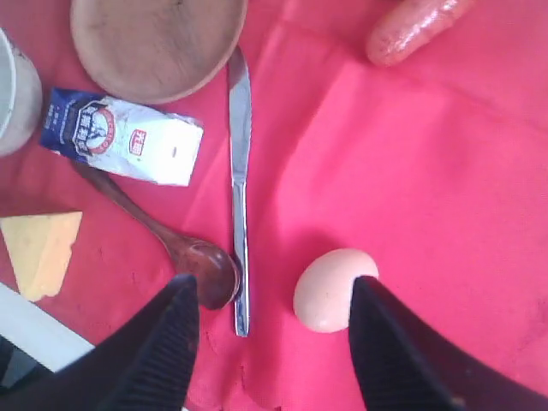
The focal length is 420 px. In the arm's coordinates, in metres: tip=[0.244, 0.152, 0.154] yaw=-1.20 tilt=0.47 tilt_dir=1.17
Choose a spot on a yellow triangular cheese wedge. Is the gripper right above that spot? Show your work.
Yellow triangular cheese wedge: at (38, 240)
Spot straight below the gripper: (354, 233)
Gap right in the picture ~ -0.227 m
Gap up in the picture ~ -0.015 m
Picture right, in the arm's axes = (cos(yaw), sin(yaw)) = (cos(-1.20), sin(-1.20)) = (0.362, -0.932)
Picture up, in the arm's axes = (-sin(yaw), cos(yaw)) = (0.932, 0.362)
Move = gap right * picture right + gap up * picture up = -0.227 * (0.362, -0.932) + (-0.015) * (0.932, 0.362) = (-0.096, 0.206) m
New position = tip + move = (0.244, 0.152) + (-0.096, 0.206) = (0.148, 0.358) m
Length of the move = sqrt((-0.096)**2 + 0.206**2) = 0.227 m
Lined up (within 0.02 m)? 0.227 >= 0.02, so no
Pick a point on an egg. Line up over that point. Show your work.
Egg: at (322, 297)
Spot straight below the gripper: (354, 233)
Gap right in the picture ~ -0.013 m
Gap up in the picture ~ -0.033 m
Picture right, in the arm's axes = (cos(yaw), sin(yaw)) = (cos(-1.20), sin(-1.20)) = (0.362, -0.932)
Picture up, in the arm's axes = (-sin(yaw), cos(yaw)) = (0.932, 0.362)
Move = gap right * picture right + gap up * picture up = -0.013 * (0.362, -0.932) + (-0.033) * (0.932, 0.362) = (-0.035, 0.000) m
New position = tip + move = (0.244, 0.152) + (-0.035, 0.000) = (0.209, 0.152) m
Length of the move = sqrt((-0.035)**2 + 0.000**2) = 0.035 m
Already lined up (within 0.02 m)? 0.035 >= 0.02, so no
